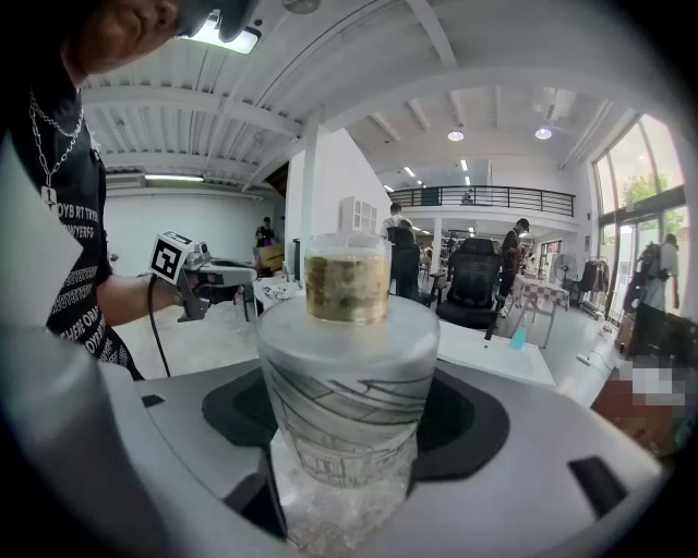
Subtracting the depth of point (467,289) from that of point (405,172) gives 6.3 m.
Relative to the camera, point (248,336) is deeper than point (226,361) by 0.5 m.
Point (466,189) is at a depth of 5.4 m.
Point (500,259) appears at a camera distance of 1.3 m.
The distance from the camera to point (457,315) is 1.3 m.
